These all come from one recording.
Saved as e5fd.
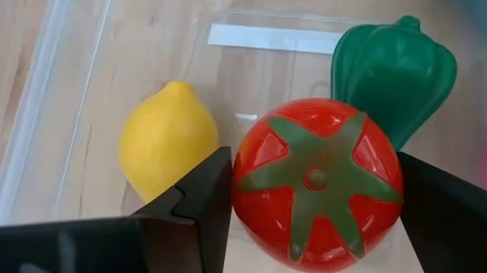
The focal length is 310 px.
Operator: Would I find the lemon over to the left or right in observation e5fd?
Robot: left
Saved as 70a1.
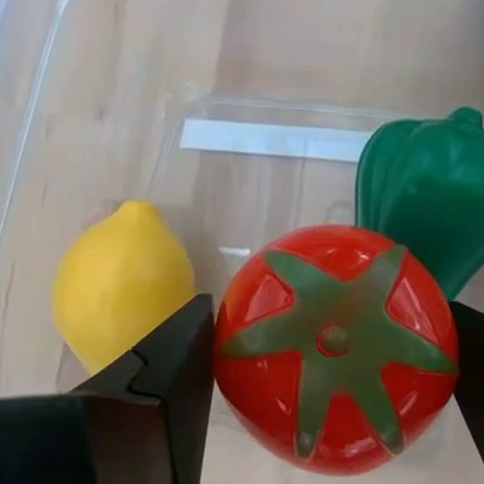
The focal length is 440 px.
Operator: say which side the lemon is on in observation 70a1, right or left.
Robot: left
